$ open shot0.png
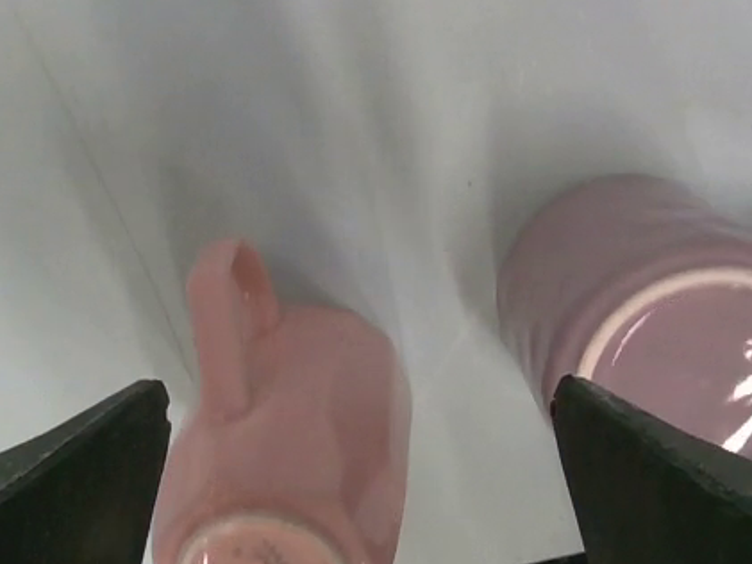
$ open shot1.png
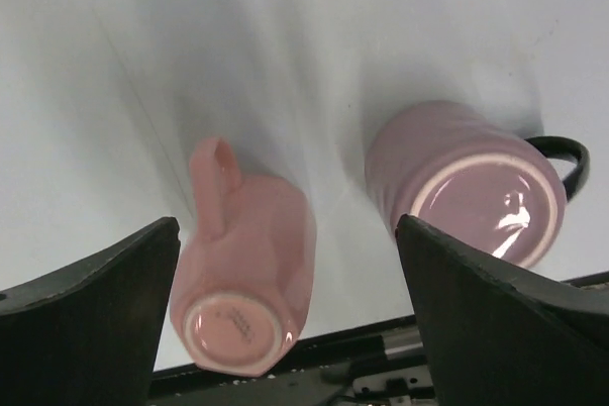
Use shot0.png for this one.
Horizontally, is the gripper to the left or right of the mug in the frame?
left
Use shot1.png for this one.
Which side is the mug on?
right
